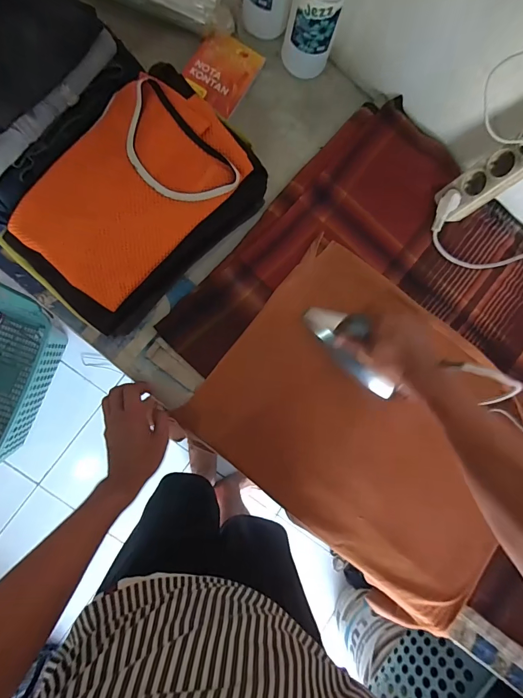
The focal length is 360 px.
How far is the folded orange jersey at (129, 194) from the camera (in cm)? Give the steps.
Opposite edges: (207, 103), (58, 271)
True span ≈ 30.5 cm
Span in pixels = √((207 − 58)² + (271 − 103)²) = 225 px
Distance from the camera = focal length × true span / span in pixels = 360 × 30.5 / 225 = 48.8 cm
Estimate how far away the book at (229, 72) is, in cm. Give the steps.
Opposite edges: (257, 52), (216, 111)
True span ≈ 12.7 cm
Span in pixels = √((257 − 216)² + (111 − 52)²) = 72 px
Distance from the camera = focal length × true span / span in pixels = 360 × 12.7 / 72 = 63.5 cm
